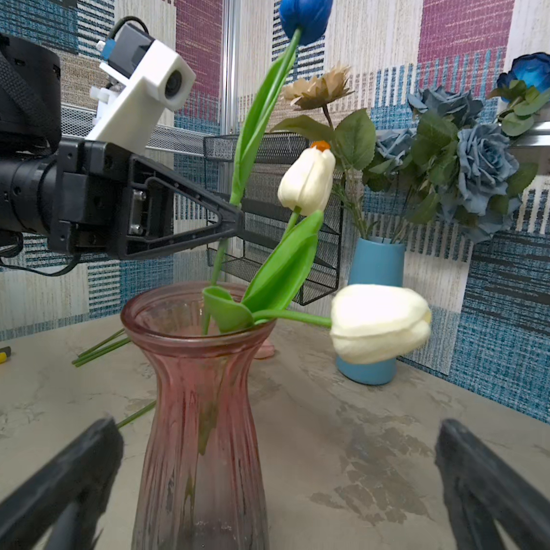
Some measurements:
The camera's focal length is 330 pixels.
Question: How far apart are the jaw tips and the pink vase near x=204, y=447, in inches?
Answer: 5.0in

